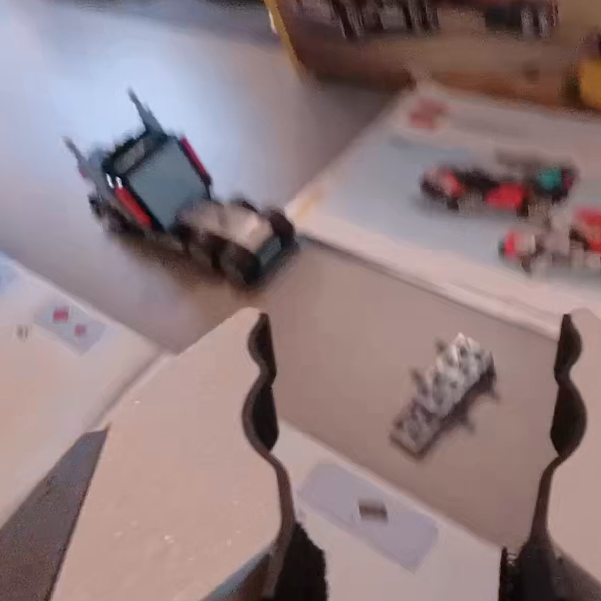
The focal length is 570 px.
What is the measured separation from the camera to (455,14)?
0.292 metres

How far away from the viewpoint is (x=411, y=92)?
35.2 centimetres

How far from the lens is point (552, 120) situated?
0.289 metres

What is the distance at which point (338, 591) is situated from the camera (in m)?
0.186

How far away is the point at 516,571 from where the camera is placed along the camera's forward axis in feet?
0.534

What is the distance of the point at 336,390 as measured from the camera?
0.782 feet
